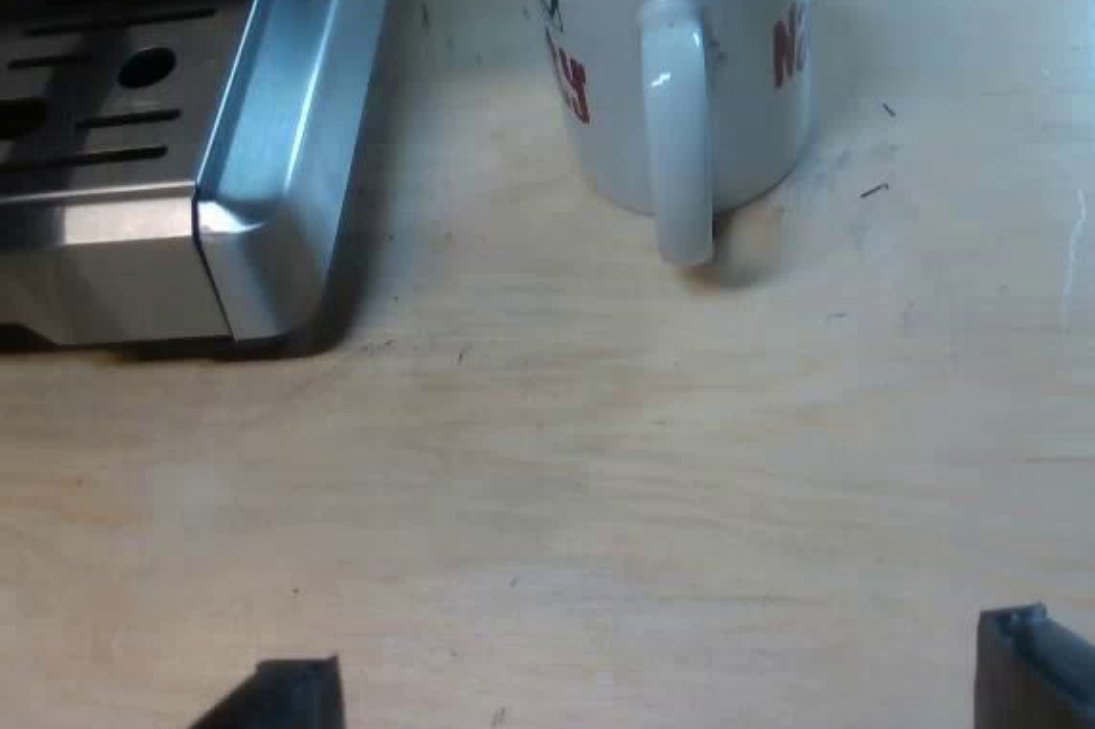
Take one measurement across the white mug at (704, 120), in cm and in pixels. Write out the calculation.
Actual span ≈ 7.7 cm
Endpoints: (567, 120), (810, 120)
Apparent span = 810 - 567 = 243 px
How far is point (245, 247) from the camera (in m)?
0.328
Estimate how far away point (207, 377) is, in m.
0.365
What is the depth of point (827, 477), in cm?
31.8
